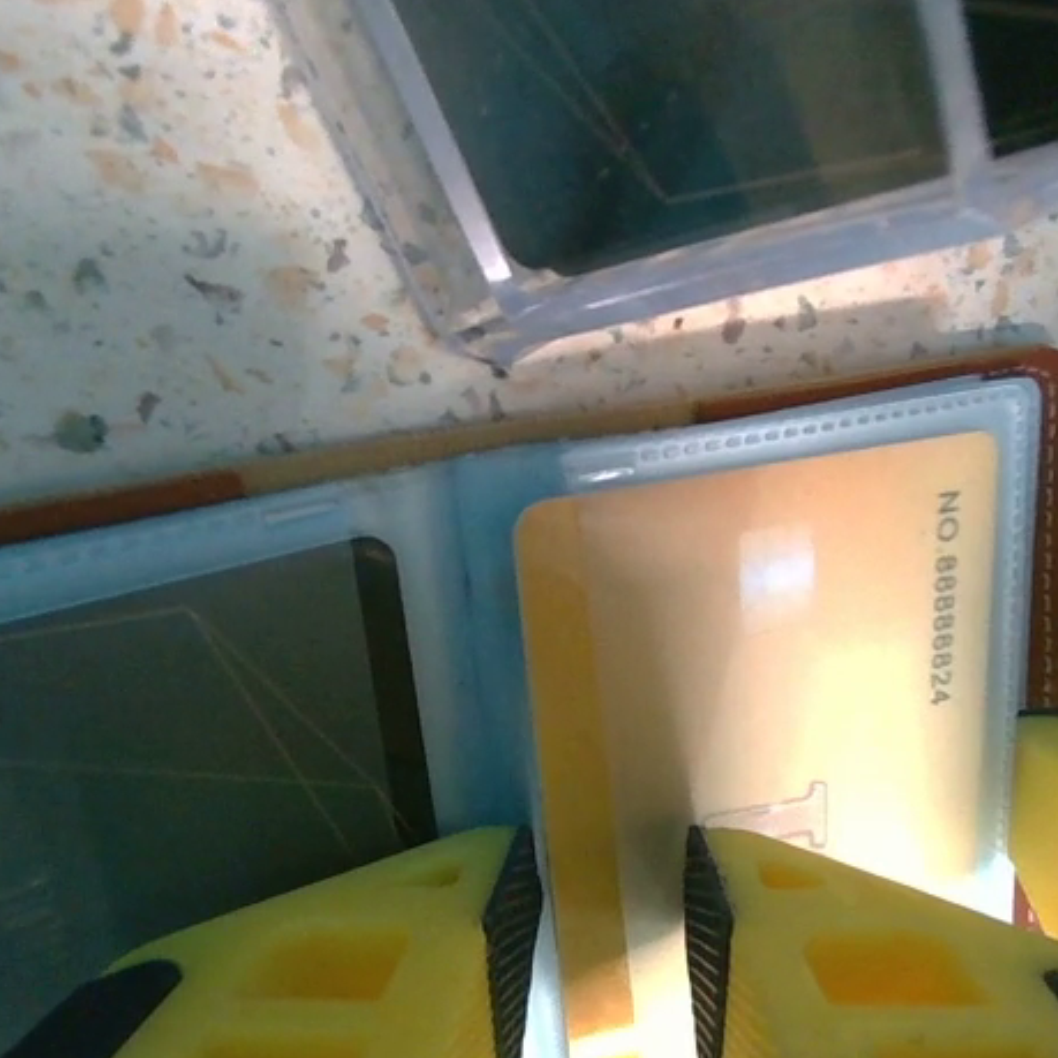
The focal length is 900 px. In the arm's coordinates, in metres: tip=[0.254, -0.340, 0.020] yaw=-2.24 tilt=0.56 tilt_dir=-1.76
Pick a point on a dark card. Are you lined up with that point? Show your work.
Dark card: pixel (114, 731)
Where the gripper would land: (609, 872)
Offset right in the image ≈ -0.043 m
Offset up in the image ≈ 0.024 m
Image right, in the arm's axes = (cos(yaw), sin(yaw)) = (cos(-2.24), sin(-2.24)) = (-0.620, -0.784)
Image up, in the arm's axes = (-sin(yaw), cos(yaw)) = (0.784, -0.620)
Move = offset right × image right + offset up × image up = -0.043 × (-0.620, -0.784) + 0.024 × (0.784, -0.620) = (0.045, 0.019) m
Target = tip + move = (0.254, -0.340) + (0.045, 0.019) = (0.299, -0.321) m
Length of the move = √(0.045² + 0.019²) = 0.049 m
Lined up (within 0.02 m)? 0.049 ≥ 0.02, so no
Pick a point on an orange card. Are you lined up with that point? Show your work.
Orange card: pixel (782, 660)
Where the gripper would land: (609, 872)
Offset right in the image ≈ 0.017 m
Offset up in the image ≈ 0.021 m
Image right, in the arm's axes = (cos(yaw), sin(yaw)) = (cos(-2.24), sin(-2.24)) = (-0.620, -0.784)
Image up, in the arm's axes = (-sin(yaw), cos(yaw)) = (0.784, -0.620)
Move = offset right × image right + offset up × image up = 0.017 × (-0.620, -0.784) + 0.021 × (0.784, -0.620) = (0.006, -0.026) m
Target = tip + move = (0.254, -0.340) + (0.006, -0.026) = (0.260, -0.366) m
Length of the move = √(0.006² + (-0.026)²) = 0.027 m
Lined up (within 0.02 m)? 0.027 ≥ 0.02, so no
